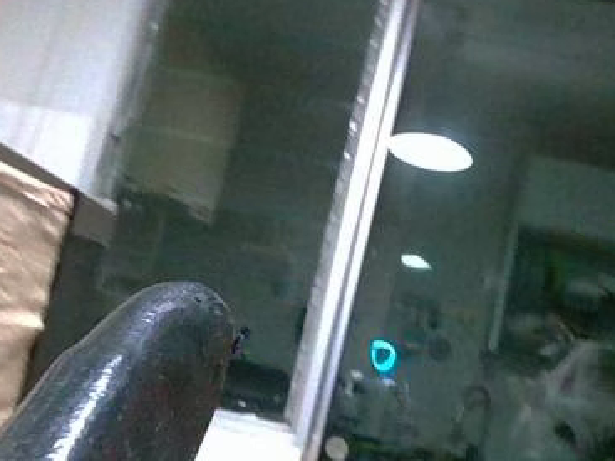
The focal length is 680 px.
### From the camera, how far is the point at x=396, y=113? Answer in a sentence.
The camera sees the point at x=396, y=113 at a depth of 1366 mm.

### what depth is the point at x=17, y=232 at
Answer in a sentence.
Measured from the camera, the point at x=17, y=232 is 482 mm away.

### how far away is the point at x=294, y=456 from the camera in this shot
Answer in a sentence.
Along the camera's viewing axis, the point at x=294, y=456 is 1160 mm out.

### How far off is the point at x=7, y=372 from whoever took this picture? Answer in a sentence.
The photo places the point at x=7, y=372 at a depth of 494 mm.

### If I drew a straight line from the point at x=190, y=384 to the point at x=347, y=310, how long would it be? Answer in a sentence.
As the crow flies, the point at x=190, y=384 to the point at x=347, y=310 is 1220 mm.

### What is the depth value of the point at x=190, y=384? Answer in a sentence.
In this image, the depth of the point at x=190, y=384 is roughly 87 mm.

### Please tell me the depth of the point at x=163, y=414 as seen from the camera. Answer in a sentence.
The depth at the point at x=163, y=414 is 78 mm.

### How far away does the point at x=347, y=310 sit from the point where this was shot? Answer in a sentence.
The range from the camera to the point at x=347, y=310 is 1296 mm.

